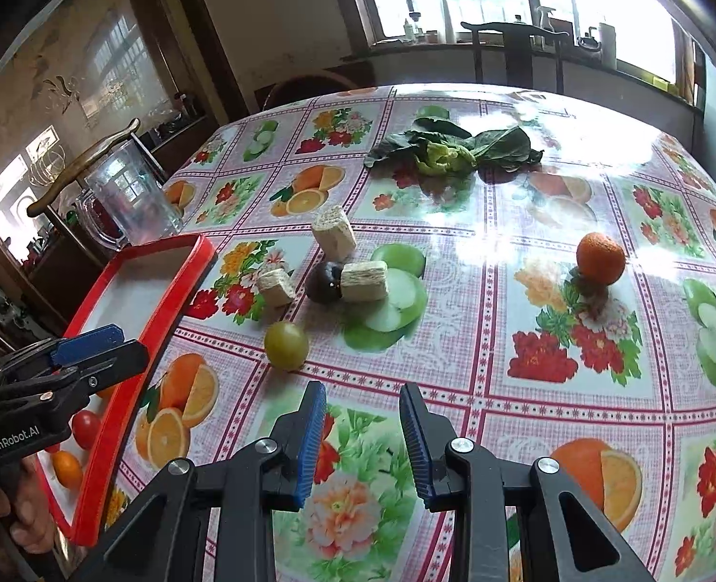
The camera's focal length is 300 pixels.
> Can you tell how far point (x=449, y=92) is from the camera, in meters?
0.329
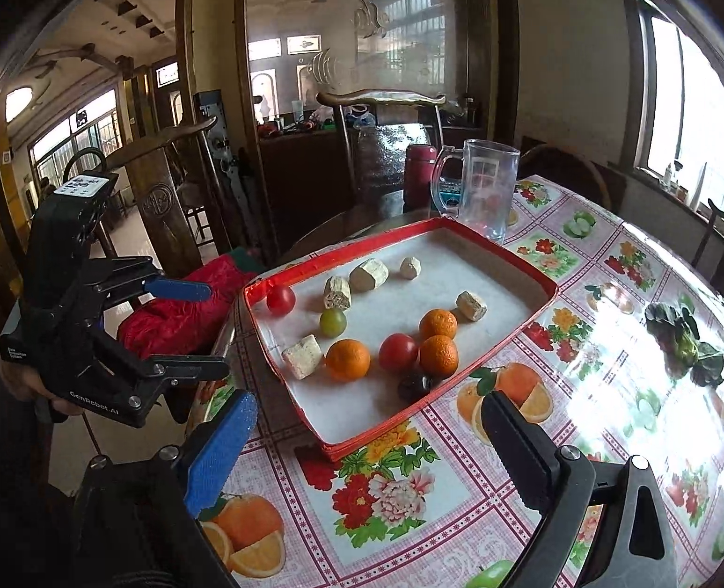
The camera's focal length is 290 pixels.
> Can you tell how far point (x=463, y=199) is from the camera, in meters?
0.388
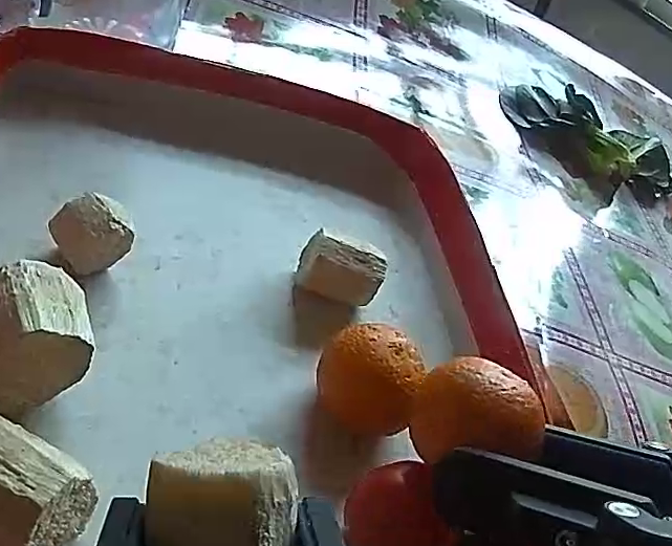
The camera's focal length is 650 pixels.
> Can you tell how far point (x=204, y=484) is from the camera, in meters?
0.100
